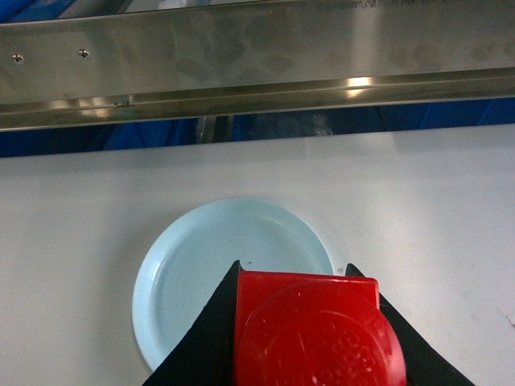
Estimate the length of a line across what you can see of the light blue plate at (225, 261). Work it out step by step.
Actual size ≈ 18.0 cm
Opposite edges: (132, 311), (302, 220)
Apparent size = sqrt((302 - 132)^2 + (311 - 220)^2) = 193 px
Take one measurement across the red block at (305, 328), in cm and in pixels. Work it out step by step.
Actual size ≈ 3.2 cm
Opposite edges: (235, 328), (392, 328)
Apparent size = 392 - 235 = 157 px
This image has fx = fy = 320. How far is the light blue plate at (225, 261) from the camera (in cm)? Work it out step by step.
Depth = focal length * actual size / apparent size = 320 * 18.0 / 193 = 29.8 cm
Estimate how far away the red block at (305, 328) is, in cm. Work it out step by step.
Depth = focal length * actual size / apparent size = 320 * 3.2 / 157 = 6.5 cm
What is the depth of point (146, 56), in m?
0.269
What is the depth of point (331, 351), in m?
0.061
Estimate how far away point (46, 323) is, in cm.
30.4
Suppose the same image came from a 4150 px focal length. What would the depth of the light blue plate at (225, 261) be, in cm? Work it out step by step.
Depth = focal length * actual size / apparent size = 4150 * 18.0 / 193 = 387.0 cm
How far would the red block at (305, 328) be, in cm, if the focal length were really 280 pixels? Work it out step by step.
Depth = focal length * actual size / apparent size = 280 * 3.2 / 157 = 5.7 cm
